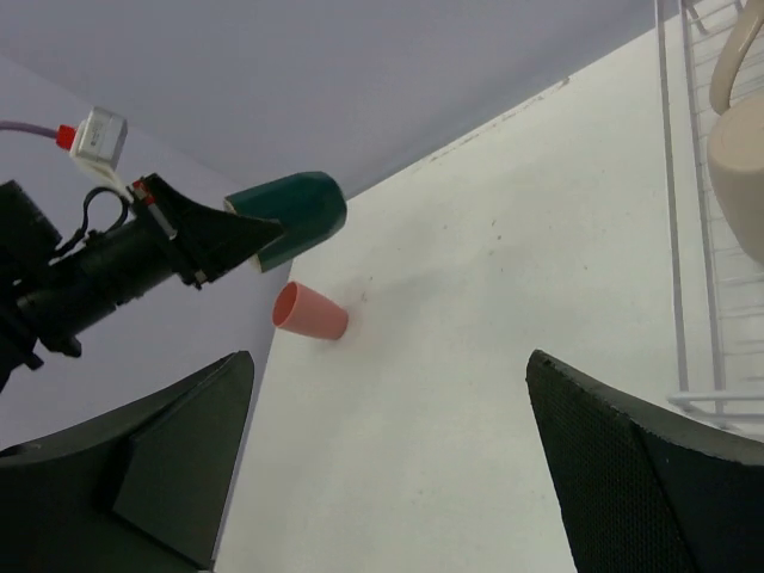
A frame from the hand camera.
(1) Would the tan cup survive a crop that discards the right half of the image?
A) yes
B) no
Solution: B
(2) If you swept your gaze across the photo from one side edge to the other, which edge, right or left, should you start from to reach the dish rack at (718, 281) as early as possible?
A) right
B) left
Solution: A
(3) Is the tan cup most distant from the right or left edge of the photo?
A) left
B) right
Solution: A
